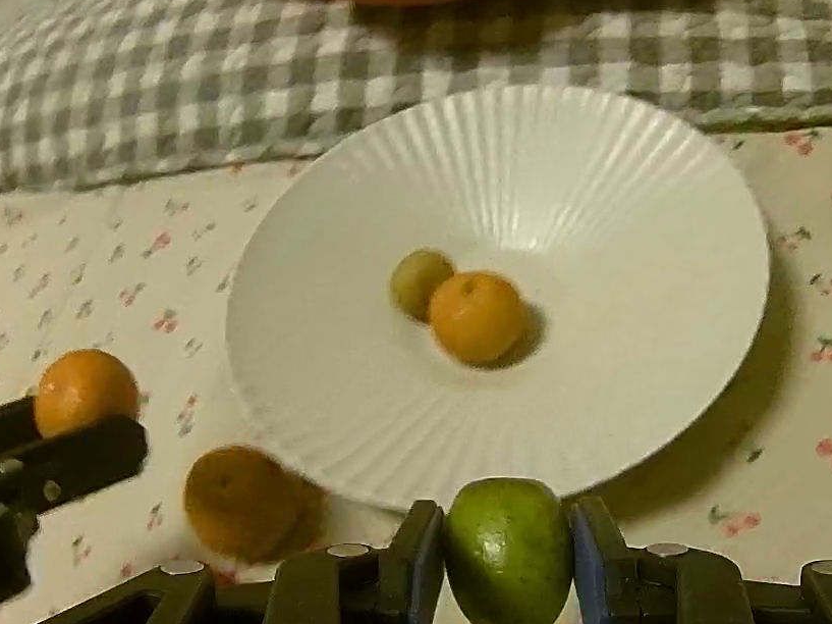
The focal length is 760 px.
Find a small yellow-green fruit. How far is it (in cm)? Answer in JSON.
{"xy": [418, 280], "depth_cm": 30.7}
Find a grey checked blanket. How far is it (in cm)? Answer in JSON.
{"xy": [716, 38], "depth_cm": 35.8}
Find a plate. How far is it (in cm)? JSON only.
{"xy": [614, 201], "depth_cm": 32.5}
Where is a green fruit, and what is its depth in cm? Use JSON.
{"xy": [509, 556], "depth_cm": 12.7}
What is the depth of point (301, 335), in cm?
30.0
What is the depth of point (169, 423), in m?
0.315
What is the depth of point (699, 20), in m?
0.365
